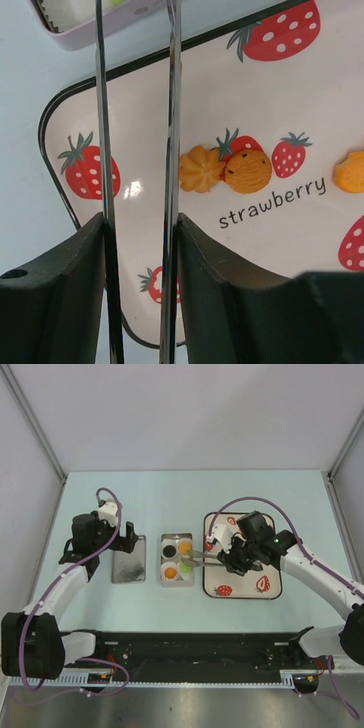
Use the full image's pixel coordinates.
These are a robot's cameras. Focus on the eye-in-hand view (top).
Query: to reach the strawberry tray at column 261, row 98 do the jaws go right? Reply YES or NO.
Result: YES
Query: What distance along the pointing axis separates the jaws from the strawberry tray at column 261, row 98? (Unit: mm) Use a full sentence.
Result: The fingertips would draw level with the strawberry tray at column 261, row 98 after a forward move of 139 mm.
